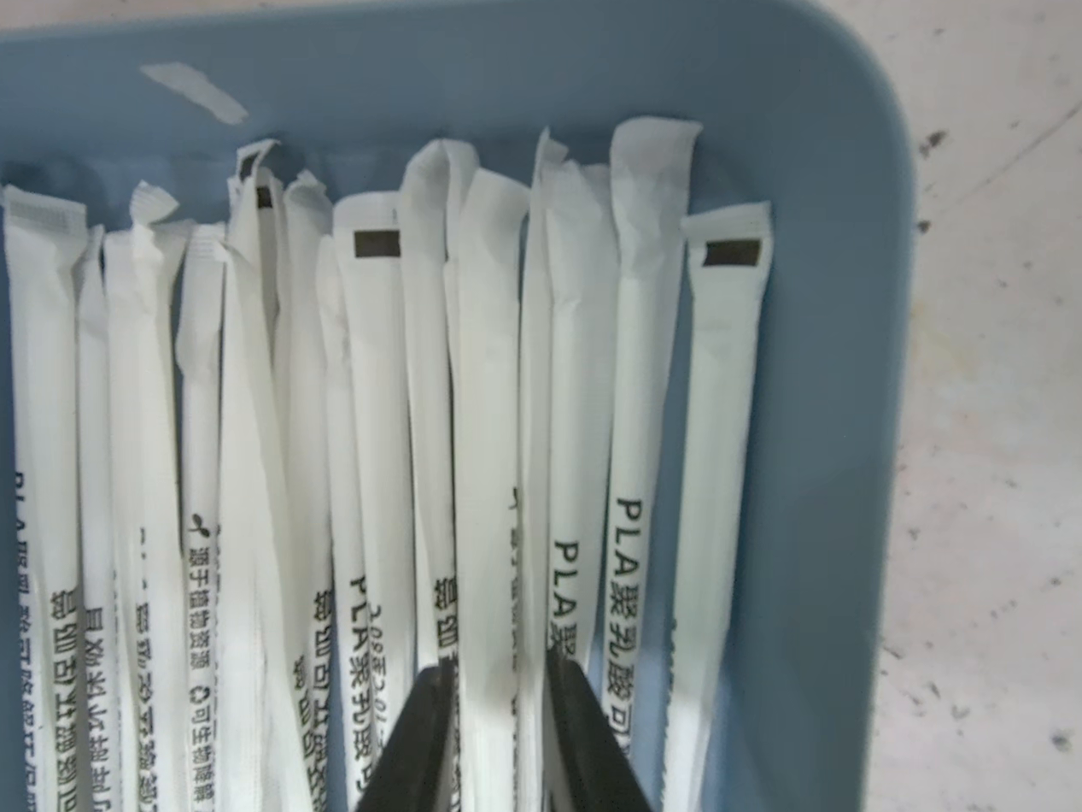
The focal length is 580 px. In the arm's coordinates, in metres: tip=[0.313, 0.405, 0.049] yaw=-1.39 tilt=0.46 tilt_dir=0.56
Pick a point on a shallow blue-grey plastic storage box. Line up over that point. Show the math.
Shallow blue-grey plastic storage box: at (41, 110)
Going straight down, the gripper lands at: (511, 644)
Offset right in the picture ≈ -0.094 m
Offset up in the picture ≈ 0.097 m
Picture right, in the arm's axes = (cos(yaw), sin(yaw)) = (cos(-1.39), sin(-1.39)) = (0.180, -0.984)
Picture up, in the arm's axes = (-sin(yaw), cos(yaw)) = (0.984, 0.180)
Move = offset right × picture right + offset up × picture up = -0.094 × (0.180, -0.984) + 0.097 × (0.984, 0.180) = (0.079, 0.110) m
Target = tip + move = (0.313, 0.405) + (0.079, 0.110) = (0.392, 0.515) m
Distance to move = √(0.079² + 0.110²) = 0.135 m
Lined up before the move (within 0.02 m)? 0.135 ≥ 0.02, so no
